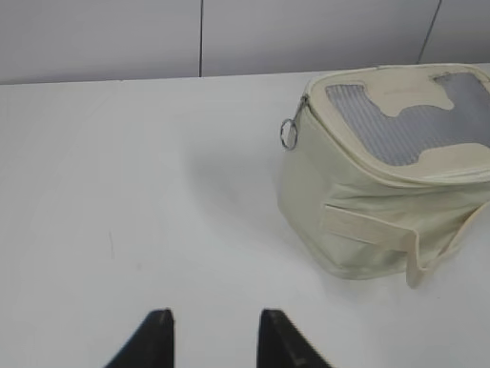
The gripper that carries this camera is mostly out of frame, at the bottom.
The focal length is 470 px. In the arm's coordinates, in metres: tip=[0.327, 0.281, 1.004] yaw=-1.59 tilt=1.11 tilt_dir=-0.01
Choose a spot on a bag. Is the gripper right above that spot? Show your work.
Bag: at (398, 154)
Spot straight below the gripper: below the image
Gap right in the image ≈ 0.142 m
Gap up in the image ≈ 0.222 m
Image right, in the arm's axes = (cos(yaw), sin(yaw)) = (cos(-1.59), sin(-1.59)) = (-0.019, -1.000)
Image up, in the arm's axes = (-sin(yaw), cos(yaw)) = (1.000, -0.019)
Move = gap right * image right + gap up * image up = 0.142 * (-0.019, -1.000) + 0.222 * (1.000, -0.019) = (0.219, -0.146) m
New position = tip + move = (0.327, 0.281) + (0.219, -0.146) = (0.546, 0.135) m
Distance to move = sqrt(0.219^2 + (-0.146)^2) = 0.263 m
Lined up (within 0.02 m)? 0.263 >= 0.02, so no
